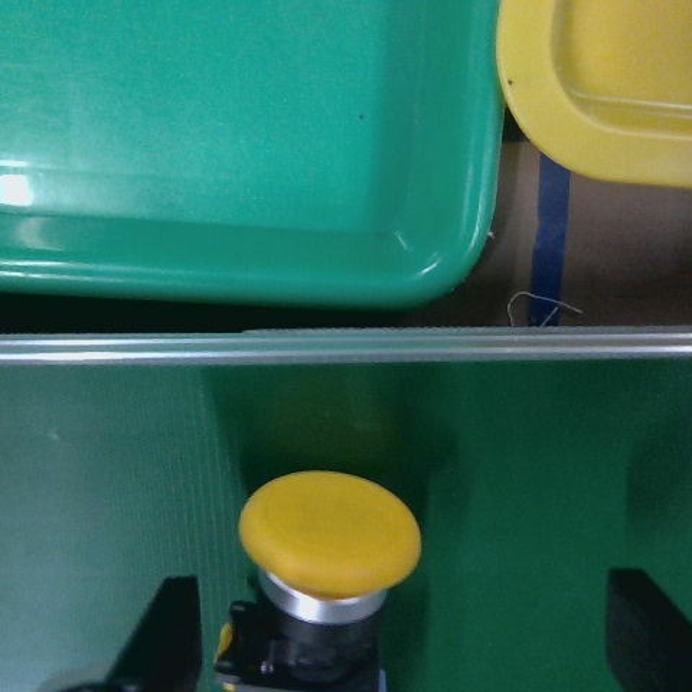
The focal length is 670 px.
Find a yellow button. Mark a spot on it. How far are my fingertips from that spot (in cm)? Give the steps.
Where the fingertips would meet: at (398, 589), depth ~ 16.0 cm
Yellow button: at (327, 532), depth ~ 13.7 cm
Ahead = object depth - fingertip depth = 13.7 - 16.0 = -2.3 cm
Right of the fingertips ~ -1.6 cm
Down from the fingertips ~ -2.0 cm
Straight-line distance = sqrt(ahead**2 + right**2 + down**2) = sqrt((-2.3)**2 + (-1.6)**2 + (-2.0)**2) = 3.4 cm
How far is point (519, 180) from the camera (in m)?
0.213
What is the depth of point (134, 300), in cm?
20.4
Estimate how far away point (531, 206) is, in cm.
21.5
